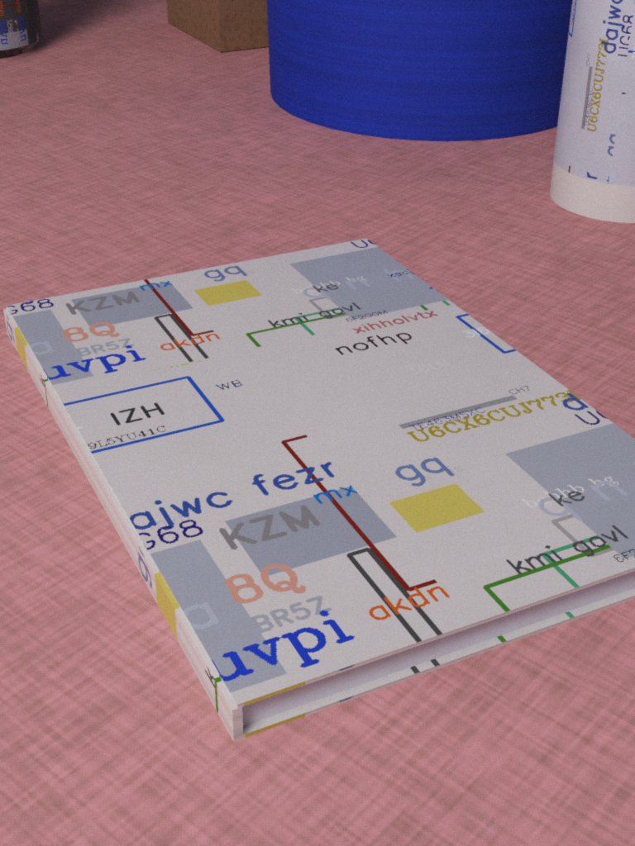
proximity winner the spot at pixel 290,390 vs the spot at pixel 250,135: the spot at pixel 290,390
line length the book at pixel 331,472 to the spot at pixel 609,243: 0.199 m
camera depth of the book at pixel 331,472: 0.279 m
measured distance the spot at pixel 622,210 to the spot at pixel 420,418: 0.186 m
sensor-to-spot at pixel 622,210 distance: 0.441 m
depth at the spot at pixel 590,702: 0.227 m
real distance the spot at pixel 590,702 to the spot at pixel 250,135: 0.371 m
the spot at pixel 290,390 ↔ the spot at pixel 388,137 distance: 0.254 m
